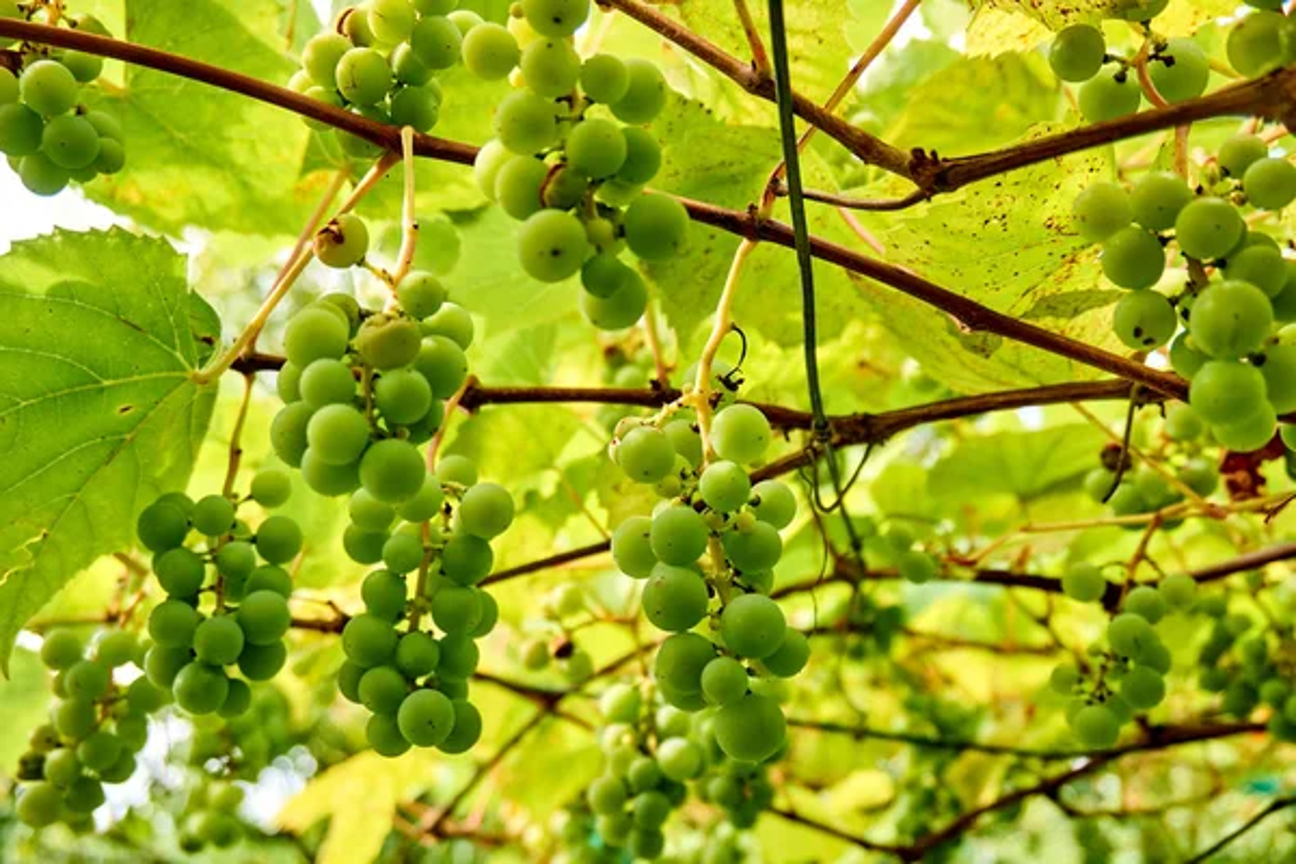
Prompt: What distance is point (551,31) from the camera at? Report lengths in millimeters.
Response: 461 mm

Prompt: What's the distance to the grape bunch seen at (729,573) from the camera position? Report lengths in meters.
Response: 0.483 m

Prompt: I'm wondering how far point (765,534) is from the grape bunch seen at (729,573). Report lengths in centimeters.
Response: 1.6 cm

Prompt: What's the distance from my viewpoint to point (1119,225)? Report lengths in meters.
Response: 0.463 m

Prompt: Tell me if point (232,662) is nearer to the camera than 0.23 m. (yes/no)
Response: no

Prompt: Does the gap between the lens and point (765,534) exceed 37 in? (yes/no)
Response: no

